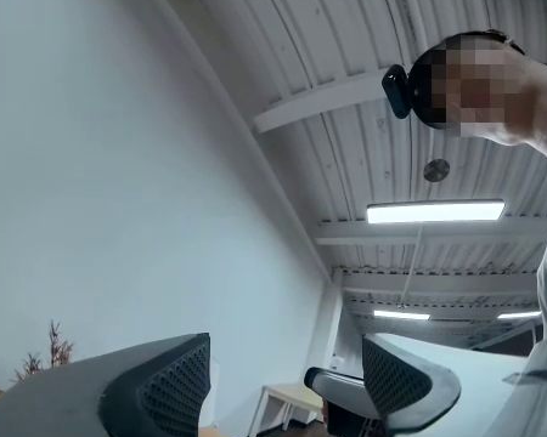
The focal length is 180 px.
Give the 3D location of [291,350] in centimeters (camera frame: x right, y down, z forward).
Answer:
(21.0, 163.1, 192.3)

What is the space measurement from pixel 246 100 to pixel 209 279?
1.493m

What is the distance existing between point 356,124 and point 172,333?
212.8 cm

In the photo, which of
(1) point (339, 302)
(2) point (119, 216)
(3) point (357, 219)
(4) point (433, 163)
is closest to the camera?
(2) point (119, 216)

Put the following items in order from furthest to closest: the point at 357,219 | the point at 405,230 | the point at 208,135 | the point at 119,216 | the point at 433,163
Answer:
the point at 357,219, the point at 405,230, the point at 208,135, the point at 433,163, the point at 119,216

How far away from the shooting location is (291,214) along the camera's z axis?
2084 mm

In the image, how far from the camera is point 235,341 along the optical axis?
1.302m

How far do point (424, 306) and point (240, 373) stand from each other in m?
4.056

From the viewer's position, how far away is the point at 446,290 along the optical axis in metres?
2.151

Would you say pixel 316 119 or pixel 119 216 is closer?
pixel 119 216

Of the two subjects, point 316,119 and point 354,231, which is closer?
point 316,119

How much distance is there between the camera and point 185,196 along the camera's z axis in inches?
45.52

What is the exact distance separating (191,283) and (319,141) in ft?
5.393

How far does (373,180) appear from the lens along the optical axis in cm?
179.8

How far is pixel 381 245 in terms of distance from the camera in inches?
95.70

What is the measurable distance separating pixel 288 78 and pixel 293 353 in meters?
2.977

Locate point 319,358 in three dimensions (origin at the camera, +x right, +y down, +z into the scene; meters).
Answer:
(0.653, 2.024, 2.156)

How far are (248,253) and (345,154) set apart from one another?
4.367ft

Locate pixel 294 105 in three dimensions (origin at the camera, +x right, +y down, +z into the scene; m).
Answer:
(0.153, -0.860, 1.279)

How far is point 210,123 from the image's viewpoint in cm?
136.2

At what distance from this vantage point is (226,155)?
58.00 inches

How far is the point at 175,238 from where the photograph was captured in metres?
1.071

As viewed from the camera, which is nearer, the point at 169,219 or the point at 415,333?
the point at 169,219
